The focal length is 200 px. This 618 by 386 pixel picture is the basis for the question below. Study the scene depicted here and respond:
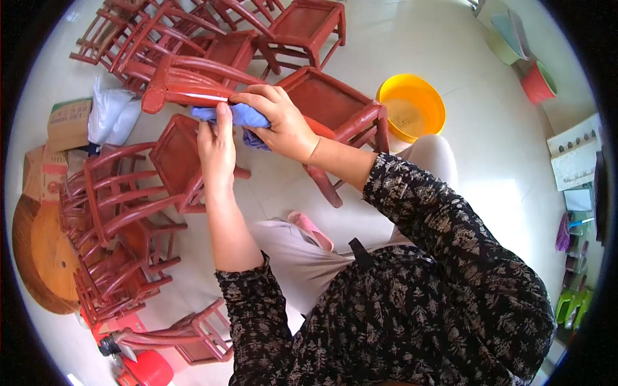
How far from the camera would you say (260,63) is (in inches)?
33.27

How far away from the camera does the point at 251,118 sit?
24.2cm

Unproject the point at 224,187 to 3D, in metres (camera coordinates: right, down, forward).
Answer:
(-0.115, -0.010, 0.258)

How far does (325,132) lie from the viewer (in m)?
0.408

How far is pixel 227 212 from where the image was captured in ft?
0.882

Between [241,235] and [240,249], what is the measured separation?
0.022 metres

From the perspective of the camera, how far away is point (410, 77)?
0.545 meters

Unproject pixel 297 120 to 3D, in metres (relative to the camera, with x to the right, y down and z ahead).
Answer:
(-0.014, -0.105, 0.268)

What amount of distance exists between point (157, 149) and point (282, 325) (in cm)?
89.5

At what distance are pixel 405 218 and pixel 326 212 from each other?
612 millimetres

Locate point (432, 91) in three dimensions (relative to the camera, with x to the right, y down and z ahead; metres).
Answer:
(0.452, -0.373, 0.537)

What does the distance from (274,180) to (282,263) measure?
56.5 cm

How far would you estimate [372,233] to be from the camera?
820mm

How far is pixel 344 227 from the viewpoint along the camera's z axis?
0.859 metres

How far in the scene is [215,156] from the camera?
0.239m

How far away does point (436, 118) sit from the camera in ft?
2.039

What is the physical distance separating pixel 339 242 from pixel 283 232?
1.446 feet
